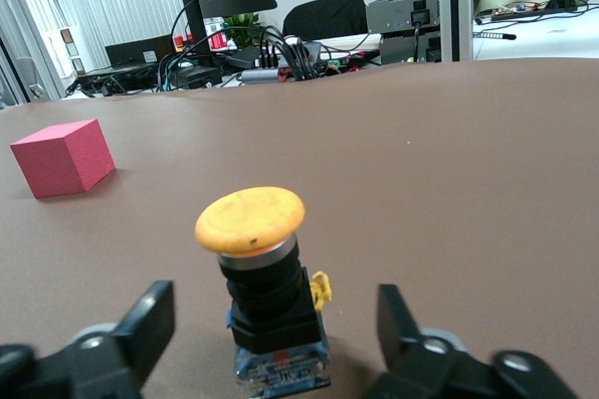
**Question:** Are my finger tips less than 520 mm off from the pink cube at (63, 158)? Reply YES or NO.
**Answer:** YES

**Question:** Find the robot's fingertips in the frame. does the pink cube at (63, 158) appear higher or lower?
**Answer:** higher

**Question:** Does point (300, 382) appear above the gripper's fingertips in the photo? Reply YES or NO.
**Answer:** NO

